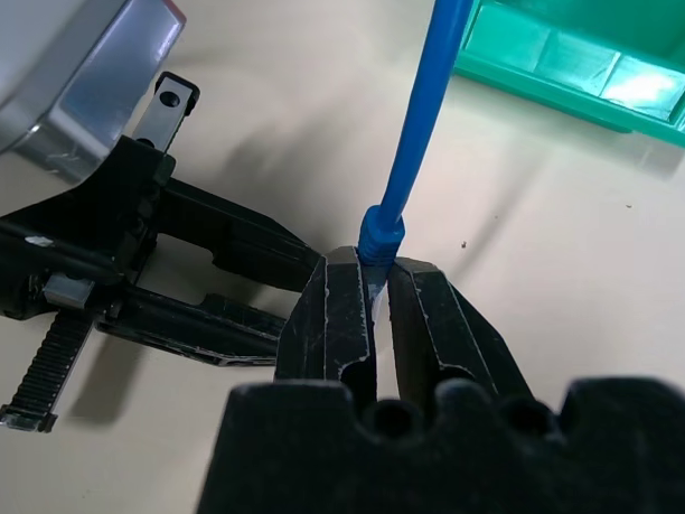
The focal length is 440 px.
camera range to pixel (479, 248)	18 cm.
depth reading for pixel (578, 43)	18 cm.
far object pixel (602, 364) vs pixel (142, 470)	Pixel (602, 364).
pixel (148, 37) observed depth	7 cm.
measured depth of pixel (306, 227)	18 cm.
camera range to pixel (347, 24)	22 cm.
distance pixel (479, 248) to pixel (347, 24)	13 cm.
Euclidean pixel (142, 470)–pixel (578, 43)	22 cm.
